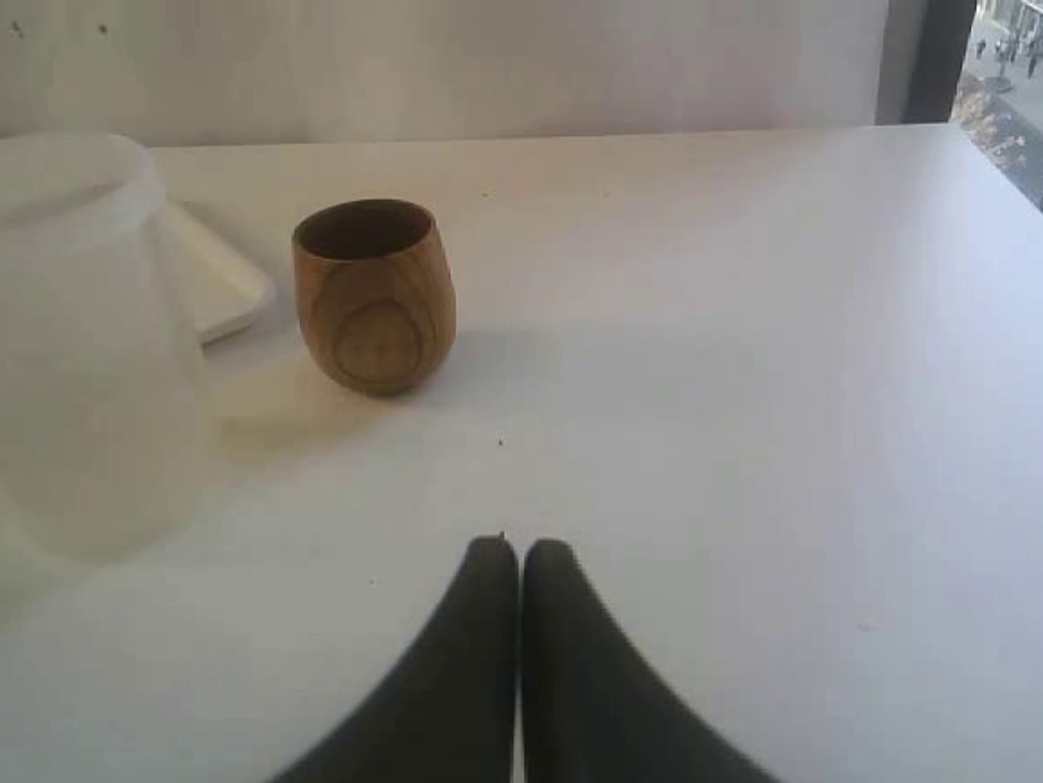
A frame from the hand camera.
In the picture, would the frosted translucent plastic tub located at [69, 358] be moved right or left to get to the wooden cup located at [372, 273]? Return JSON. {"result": "right"}
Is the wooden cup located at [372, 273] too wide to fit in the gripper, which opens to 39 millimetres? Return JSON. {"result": true}
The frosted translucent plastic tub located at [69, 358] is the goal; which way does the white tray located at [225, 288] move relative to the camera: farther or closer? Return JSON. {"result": "closer"}
